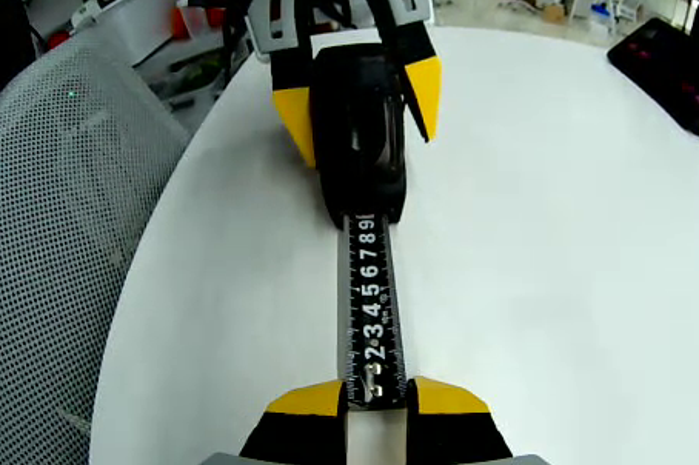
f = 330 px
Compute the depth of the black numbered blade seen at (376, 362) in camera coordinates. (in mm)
123 mm
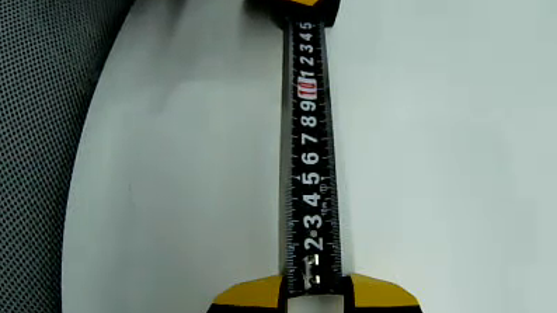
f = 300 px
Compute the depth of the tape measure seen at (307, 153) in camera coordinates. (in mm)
127 mm
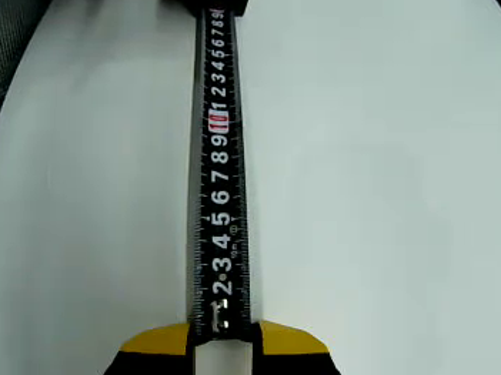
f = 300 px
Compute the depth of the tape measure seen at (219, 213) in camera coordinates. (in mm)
123 mm
